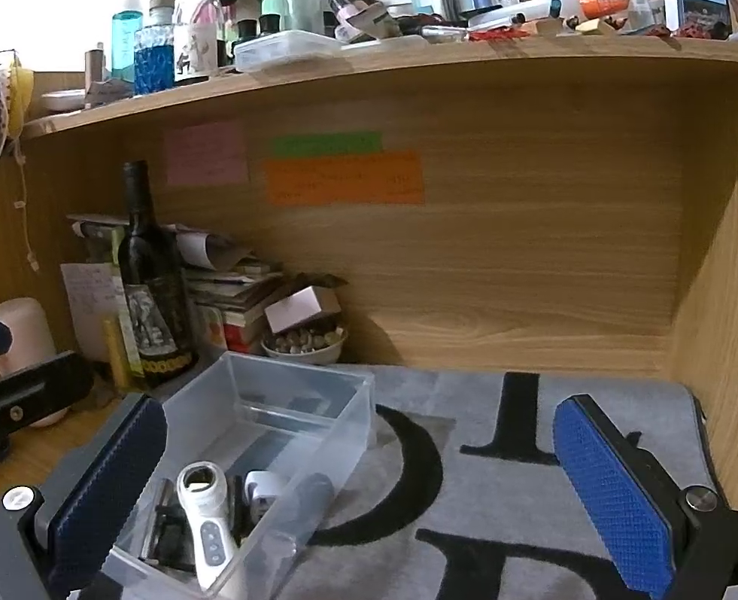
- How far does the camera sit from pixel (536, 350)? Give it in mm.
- Roughly 560 mm
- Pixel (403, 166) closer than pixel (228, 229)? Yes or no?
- Yes
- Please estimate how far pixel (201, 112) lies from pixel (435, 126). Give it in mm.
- Roughly 269 mm
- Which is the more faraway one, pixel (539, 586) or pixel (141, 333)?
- Pixel (141, 333)
